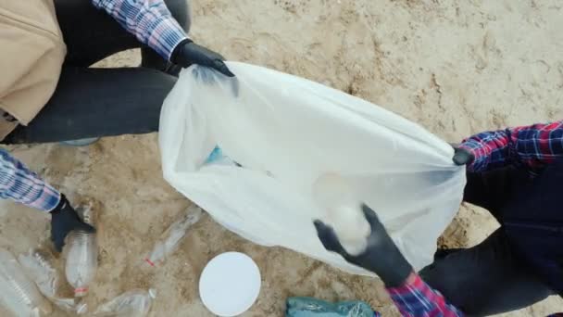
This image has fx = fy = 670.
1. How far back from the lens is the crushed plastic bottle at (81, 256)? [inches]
64.6
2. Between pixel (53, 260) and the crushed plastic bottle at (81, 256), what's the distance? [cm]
8.1
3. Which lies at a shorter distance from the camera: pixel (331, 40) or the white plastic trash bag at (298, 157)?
white plastic trash bag at (298, 157)
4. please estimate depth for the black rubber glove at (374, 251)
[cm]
116.8
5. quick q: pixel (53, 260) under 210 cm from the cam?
Yes
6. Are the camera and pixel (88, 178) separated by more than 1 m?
Yes
